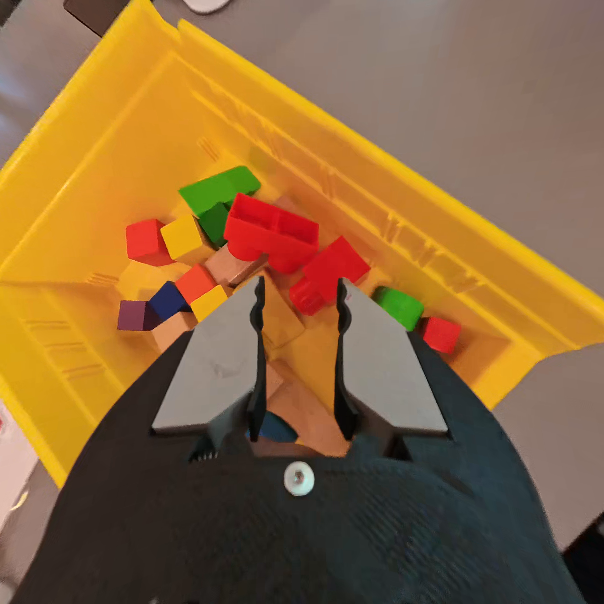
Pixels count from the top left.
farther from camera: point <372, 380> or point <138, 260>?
point <138, 260>
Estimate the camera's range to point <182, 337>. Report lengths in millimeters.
roughly 90 mm
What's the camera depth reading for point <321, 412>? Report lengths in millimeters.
roughly 189 mm
